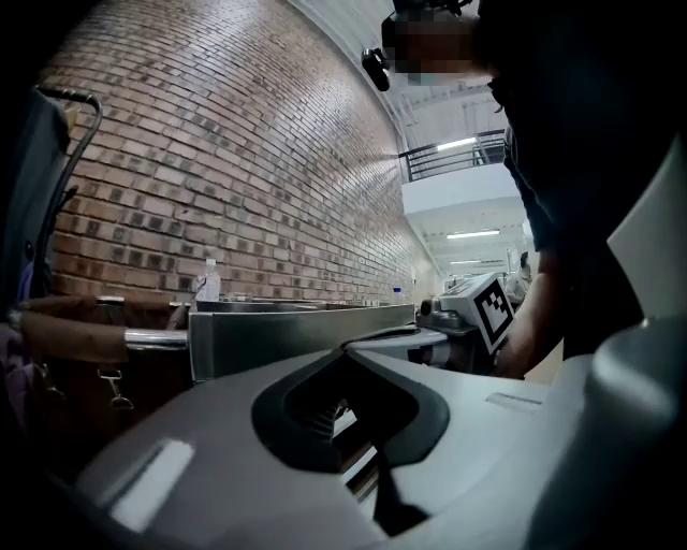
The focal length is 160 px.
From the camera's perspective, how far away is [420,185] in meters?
2.421

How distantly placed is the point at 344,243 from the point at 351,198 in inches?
17.05

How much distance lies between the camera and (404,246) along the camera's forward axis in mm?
2434

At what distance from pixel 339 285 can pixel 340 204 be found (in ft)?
1.953

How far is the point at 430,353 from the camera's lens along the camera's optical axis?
0.436 feet

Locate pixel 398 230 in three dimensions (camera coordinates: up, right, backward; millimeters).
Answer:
(629, 815, -2254)

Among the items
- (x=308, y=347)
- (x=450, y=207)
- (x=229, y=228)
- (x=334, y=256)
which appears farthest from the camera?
(x=450, y=207)

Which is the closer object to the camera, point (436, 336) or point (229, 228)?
point (436, 336)

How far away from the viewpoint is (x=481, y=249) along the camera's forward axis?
3.514 meters

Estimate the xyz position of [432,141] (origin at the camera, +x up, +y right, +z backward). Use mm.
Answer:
(3482, 2343, -3239)

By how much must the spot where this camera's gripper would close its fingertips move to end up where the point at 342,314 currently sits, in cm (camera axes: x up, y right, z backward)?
(-2.7, -0.8, -20.3)

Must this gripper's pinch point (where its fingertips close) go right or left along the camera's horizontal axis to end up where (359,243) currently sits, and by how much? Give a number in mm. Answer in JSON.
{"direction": "right", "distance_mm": 126}

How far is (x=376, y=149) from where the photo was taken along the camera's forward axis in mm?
1858

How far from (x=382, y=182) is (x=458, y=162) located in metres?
1.801

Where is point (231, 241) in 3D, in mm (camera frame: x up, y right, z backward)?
(127, -439, -559)

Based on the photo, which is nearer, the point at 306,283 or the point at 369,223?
the point at 306,283

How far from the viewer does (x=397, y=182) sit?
247.9 cm

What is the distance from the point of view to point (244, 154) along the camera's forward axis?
57.7 centimetres

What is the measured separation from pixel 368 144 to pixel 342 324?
221.1cm

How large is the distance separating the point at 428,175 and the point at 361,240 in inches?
92.70

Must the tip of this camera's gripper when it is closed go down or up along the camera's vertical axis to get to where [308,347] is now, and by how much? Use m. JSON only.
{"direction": "down", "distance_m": 0.066}

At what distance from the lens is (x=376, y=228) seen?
63.89 inches

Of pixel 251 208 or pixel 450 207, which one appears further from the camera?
pixel 450 207

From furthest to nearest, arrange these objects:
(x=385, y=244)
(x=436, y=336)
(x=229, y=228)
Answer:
(x=385, y=244)
(x=229, y=228)
(x=436, y=336)

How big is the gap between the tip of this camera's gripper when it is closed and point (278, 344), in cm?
14.5

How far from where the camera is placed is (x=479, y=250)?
360.5 cm

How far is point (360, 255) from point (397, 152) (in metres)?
3.017
